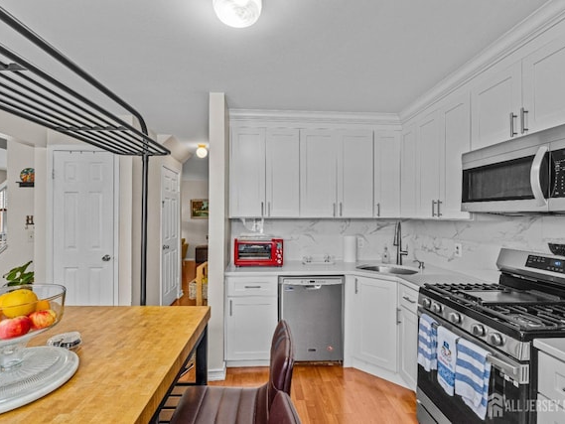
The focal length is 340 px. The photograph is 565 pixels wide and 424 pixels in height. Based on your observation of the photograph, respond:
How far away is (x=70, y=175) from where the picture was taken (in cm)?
374

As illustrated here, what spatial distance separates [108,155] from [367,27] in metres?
3.05

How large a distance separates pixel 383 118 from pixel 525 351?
8.58ft

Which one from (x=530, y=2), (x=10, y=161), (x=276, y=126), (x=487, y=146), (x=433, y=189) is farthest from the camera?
(x=10, y=161)

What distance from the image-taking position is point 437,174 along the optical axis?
284cm

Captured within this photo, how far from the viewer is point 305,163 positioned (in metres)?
3.48

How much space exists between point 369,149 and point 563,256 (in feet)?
6.55

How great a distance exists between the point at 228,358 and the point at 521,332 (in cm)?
231

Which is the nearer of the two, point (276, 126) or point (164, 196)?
point (276, 126)

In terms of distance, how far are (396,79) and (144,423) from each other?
8.88 feet

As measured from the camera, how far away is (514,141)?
6.27ft

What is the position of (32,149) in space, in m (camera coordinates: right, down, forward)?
(-3.37, -0.84, 4.56)

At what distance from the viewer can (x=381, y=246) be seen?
150 inches

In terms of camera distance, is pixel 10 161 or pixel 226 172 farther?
pixel 10 161

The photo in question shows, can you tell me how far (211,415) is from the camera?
4.49 ft

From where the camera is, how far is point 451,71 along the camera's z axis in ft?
8.37

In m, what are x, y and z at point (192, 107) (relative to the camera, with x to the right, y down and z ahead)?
(-0.92, -1.05, 3.47)

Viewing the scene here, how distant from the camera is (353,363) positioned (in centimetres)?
309

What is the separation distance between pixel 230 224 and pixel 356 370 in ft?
6.09

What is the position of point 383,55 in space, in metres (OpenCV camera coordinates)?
(0.67, -1.04, 2.30)

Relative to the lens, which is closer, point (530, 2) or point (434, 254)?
point (530, 2)

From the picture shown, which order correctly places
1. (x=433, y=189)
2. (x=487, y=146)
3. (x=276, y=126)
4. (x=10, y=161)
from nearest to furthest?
(x=487, y=146)
(x=433, y=189)
(x=276, y=126)
(x=10, y=161)

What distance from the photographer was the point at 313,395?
2638 mm
